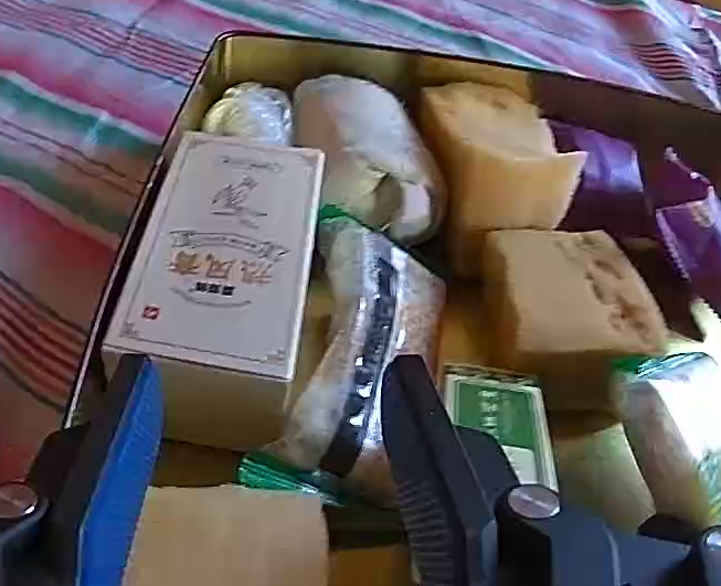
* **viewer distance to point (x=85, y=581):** 7cm
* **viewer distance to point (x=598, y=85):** 29cm
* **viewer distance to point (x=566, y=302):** 22cm
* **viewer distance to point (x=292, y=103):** 27cm
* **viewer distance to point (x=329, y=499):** 19cm
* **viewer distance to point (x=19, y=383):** 21cm
